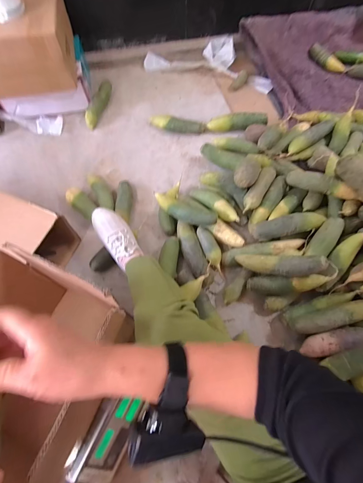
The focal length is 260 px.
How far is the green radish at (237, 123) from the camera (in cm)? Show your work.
Edges: (206, 125), (268, 118)
Actual size ~ 25.1 cm
Size in pixels = sqrt((268 - 206)**2 + (125 - 118)**2) = 62 px
Depth = focal length * actual size / size in pixels = 260 * 25.1 / 62 = 105.3 cm
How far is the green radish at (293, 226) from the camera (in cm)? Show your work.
Edges: (251, 234), (325, 216)
Actual size ~ 23.0 cm
Size in pixels = sqrt((325 - 251)**2 + (234 - 216)**2) = 76 px
Depth = focal length * actual size / size in pixels = 260 * 23.0 / 76 = 78.7 cm
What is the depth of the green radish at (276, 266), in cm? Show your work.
Edges: (237, 262), (329, 264)
Actual size ~ 25.6 cm
Size in pixels = sqrt((329 - 237)**2 + (264 - 262)**2) = 92 px
Depth = focal length * actual size / size in pixels = 260 * 25.6 / 92 = 72.3 cm
